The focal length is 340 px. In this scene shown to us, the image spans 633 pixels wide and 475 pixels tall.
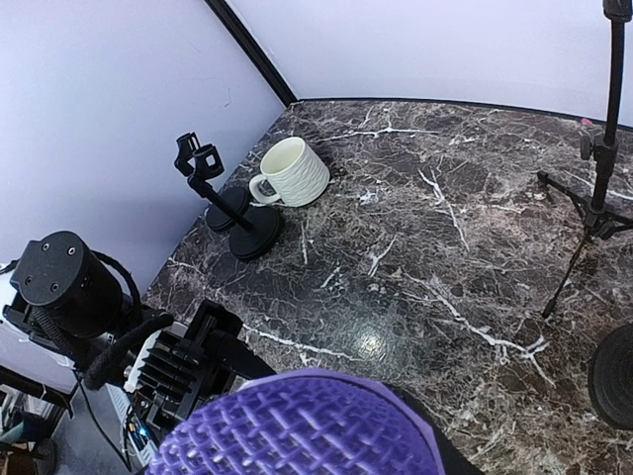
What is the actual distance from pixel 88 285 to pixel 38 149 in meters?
0.56

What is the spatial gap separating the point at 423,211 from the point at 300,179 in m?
0.21

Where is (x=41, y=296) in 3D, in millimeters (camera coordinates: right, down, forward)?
(-167, 36, 165)

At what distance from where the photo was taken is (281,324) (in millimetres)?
479

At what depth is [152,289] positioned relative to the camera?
0.71m

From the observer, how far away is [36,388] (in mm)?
585

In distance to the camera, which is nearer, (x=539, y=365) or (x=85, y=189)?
(x=539, y=365)

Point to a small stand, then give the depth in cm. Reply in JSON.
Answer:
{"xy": [238, 223], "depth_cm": 60.8}

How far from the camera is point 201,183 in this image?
1.723 ft

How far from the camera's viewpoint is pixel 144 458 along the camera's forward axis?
446 millimetres

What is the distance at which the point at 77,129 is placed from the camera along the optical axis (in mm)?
566

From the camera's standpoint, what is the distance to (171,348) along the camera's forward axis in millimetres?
140

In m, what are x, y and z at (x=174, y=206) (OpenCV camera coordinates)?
(-0.319, -0.076, 0.770)

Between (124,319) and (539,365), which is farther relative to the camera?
(539,365)

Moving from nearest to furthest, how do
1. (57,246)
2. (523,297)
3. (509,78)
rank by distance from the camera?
1. (57,246)
2. (523,297)
3. (509,78)

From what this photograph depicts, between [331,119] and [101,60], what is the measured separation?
0.52 meters

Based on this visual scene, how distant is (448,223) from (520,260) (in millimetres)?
114

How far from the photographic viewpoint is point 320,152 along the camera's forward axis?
2.172ft
